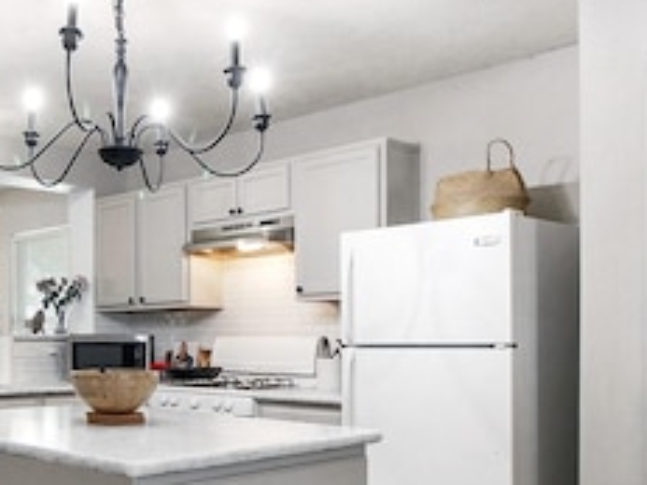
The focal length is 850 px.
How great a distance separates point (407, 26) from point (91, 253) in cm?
253

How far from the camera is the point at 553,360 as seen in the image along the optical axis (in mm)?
3523

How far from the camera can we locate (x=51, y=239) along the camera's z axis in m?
6.90

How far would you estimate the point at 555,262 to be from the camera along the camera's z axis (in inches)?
143

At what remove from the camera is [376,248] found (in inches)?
144

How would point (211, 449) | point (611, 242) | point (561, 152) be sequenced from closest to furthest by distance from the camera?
point (211, 449) → point (611, 242) → point (561, 152)

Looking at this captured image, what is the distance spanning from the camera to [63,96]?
4.36 meters

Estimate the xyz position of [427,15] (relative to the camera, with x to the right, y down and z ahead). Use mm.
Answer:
(354, -858, 3662)

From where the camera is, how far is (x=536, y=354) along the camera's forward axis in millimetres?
3414

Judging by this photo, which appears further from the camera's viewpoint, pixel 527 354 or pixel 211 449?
pixel 527 354

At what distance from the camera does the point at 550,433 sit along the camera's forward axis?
3483 mm

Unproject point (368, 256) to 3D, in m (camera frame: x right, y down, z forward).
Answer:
(0.16, 0.07, 3.67)

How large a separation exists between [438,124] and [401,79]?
0.92ft

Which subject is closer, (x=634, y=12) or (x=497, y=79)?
(x=634, y=12)

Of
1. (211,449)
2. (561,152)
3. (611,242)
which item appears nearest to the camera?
(211,449)

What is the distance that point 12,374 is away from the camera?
4.86m

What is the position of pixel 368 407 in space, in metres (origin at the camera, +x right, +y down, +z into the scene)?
(0.17, 0.68, 3.58)

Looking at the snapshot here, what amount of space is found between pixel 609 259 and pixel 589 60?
69cm

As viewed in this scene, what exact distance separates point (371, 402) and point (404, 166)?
1.34 metres

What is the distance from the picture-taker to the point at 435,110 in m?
4.52

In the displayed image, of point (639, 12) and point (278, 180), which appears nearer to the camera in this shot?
point (639, 12)

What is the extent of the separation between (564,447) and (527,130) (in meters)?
1.46

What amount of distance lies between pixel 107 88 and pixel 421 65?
4.82ft
